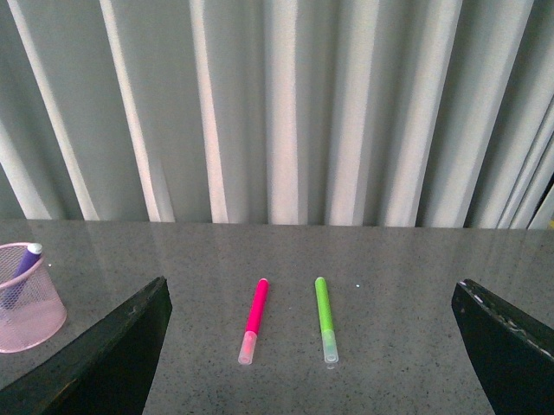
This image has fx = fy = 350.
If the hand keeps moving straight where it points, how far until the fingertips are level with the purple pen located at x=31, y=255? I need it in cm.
Around 23.9 cm.
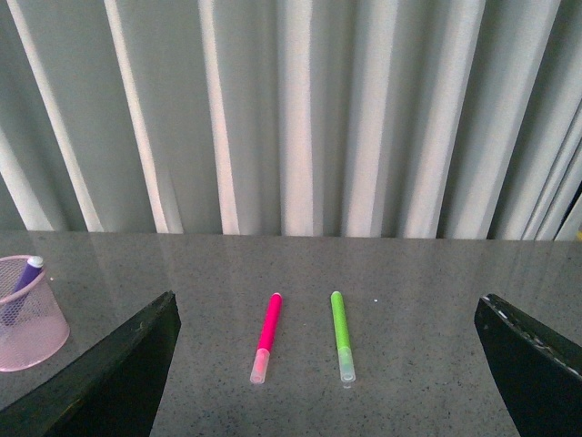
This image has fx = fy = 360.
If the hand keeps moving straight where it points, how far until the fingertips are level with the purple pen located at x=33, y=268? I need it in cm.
Around 24.1 cm.
